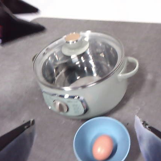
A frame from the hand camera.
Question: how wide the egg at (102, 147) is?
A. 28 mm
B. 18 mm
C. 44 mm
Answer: C

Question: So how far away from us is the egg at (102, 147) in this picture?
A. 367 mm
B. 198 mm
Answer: A

